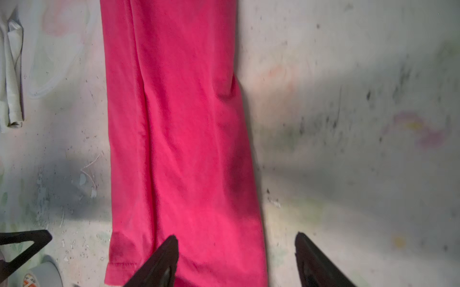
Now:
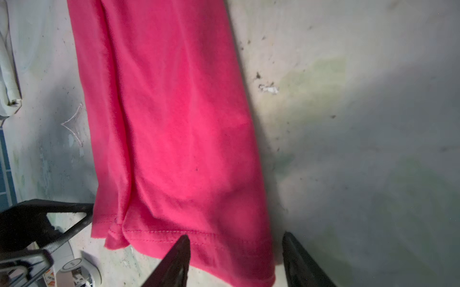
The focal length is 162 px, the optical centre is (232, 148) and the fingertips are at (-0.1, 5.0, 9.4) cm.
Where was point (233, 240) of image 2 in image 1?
out of view
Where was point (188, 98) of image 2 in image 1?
[213, 190]
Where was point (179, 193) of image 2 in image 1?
[196, 258]
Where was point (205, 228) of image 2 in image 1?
out of view
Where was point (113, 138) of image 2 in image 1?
[142, 205]
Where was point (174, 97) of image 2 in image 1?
[202, 186]
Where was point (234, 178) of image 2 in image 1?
[245, 260]
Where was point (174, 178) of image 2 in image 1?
[193, 244]
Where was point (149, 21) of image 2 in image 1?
[186, 123]
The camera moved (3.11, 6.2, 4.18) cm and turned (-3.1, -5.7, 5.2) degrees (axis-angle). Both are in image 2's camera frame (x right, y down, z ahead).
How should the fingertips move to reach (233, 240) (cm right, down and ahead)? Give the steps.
In image 1: out of view, so can't triangulate
Depth by eye ≈ 10.0 cm
Right of the camera ≈ 0.0 cm
Down from the camera ≈ 5.3 cm
From the fingertips = (right, down, depth) - fingertips = (0.0, 5.3, 10.0) - (-0.1, 5.0, 9.4) = (0.1, 0.3, 0.6) cm
Between the fingers? yes
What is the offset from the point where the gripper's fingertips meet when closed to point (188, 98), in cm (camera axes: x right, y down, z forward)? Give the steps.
In image 1: (213, 190)
Lens distortion: small
With the camera's turn undone = (213, 190) rotated by (3.1, 5.7, -5.2) degrees = (233, 181)
Shift in y = 181 - 98 = 83 px
Pixels from centre = 181 - 148 = 33 px
Depth = (focal length * move down - pixels from centre * move ahead) / shift = (162 * 6.2 - 33 * 4.18) / 83 = (1004.4 - 137.94) / 83 = 866.46 / 83 = 10.4 cm
Right of the camera ≈ -2.9 cm
Down from the camera ≈ -3.0 cm
From the fingertips = (right, down, depth) - fingertips = (-2.9, -3.0, 10.4) - (-0.1, 5.0, 9.4) = (-2.8, -8.0, 1.0) cm
Between the fingers? no
